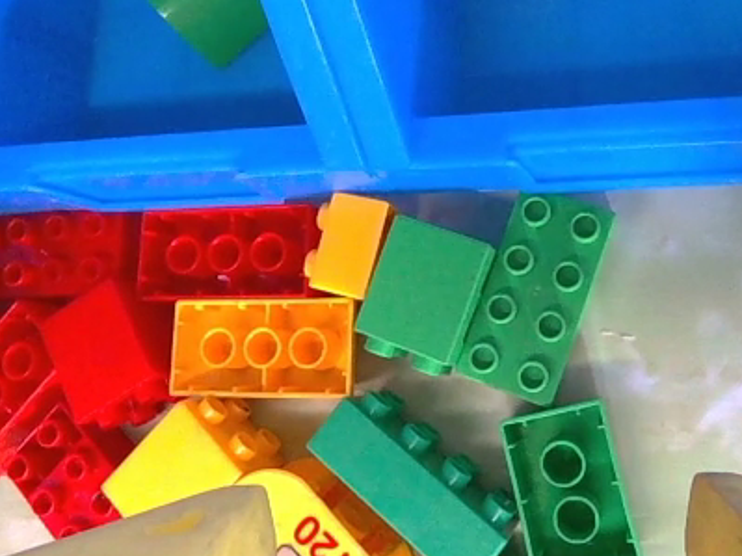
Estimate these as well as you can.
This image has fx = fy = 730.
Query: If I nudge the gripper to the left, will it move away from the small green brick at (x=430, y=272)? (yes/no)
Result: No
Query: Suppose the gripper extends 23 cm forward. Do the fingertips end up short of the point level with the small green brick at (x=430, y=272)? (yes/no)
Result: No
